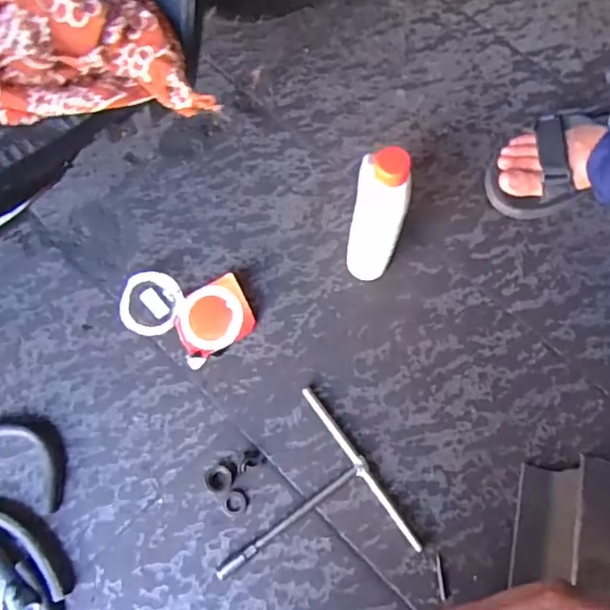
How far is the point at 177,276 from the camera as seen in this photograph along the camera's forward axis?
655mm

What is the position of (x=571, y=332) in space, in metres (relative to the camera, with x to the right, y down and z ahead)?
(0.290, 0.030, 0.629)

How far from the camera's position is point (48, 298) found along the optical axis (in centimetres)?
65.1

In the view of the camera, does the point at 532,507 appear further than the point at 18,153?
Yes

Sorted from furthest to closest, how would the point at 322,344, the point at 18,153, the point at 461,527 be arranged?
the point at 322,344 > the point at 461,527 > the point at 18,153

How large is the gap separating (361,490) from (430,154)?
1.324ft

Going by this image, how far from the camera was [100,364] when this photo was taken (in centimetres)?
62.7

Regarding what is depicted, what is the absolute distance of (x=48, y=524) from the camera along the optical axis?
0.57 m

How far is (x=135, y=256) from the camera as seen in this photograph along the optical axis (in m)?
0.67

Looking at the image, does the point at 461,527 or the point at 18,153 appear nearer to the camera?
the point at 18,153

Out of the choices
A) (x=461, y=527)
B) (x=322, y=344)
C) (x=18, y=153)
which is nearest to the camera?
(x=18, y=153)

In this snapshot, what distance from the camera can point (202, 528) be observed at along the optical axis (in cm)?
57.0

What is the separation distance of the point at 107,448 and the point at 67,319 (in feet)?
0.50

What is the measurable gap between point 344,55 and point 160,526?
0.61m

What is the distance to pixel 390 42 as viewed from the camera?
0.76m

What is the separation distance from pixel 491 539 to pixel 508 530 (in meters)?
0.02

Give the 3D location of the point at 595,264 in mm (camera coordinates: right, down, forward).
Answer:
(329, -46, 654)

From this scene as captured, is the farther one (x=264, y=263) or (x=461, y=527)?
(x=264, y=263)

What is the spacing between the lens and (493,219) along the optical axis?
0.68 metres

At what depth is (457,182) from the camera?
695 millimetres

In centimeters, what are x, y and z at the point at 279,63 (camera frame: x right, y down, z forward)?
(-3.3, -31.3, 74.8)

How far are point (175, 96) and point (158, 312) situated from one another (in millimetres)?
282

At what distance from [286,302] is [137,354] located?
17.2 centimetres
